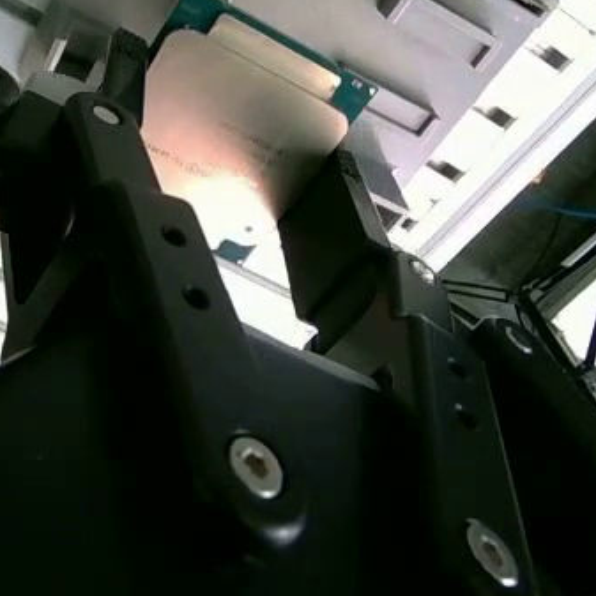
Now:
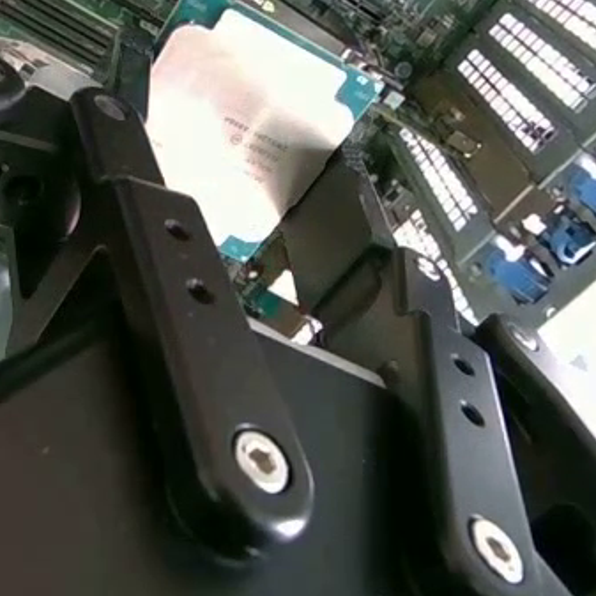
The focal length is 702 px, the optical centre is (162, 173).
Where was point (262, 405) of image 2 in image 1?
on the gripper
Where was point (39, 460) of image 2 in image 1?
on the gripper
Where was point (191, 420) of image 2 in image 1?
on the gripper
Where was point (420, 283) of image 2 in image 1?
on the gripper
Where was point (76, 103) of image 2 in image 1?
on the gripper
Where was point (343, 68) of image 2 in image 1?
moved
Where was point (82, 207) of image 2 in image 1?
on the gripper
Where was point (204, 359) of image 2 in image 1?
on the gripper
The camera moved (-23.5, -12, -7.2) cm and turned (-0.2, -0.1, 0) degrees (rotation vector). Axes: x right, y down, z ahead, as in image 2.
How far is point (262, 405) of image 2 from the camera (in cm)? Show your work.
Match in image 1: it moves with the camera, so can't triangulate
Depth by eye ~ 7.0 cm
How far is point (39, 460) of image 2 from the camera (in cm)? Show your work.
Match in image 1: it moves with the camera, so can't triangulate
Depth by eye ~ 6.2 cm
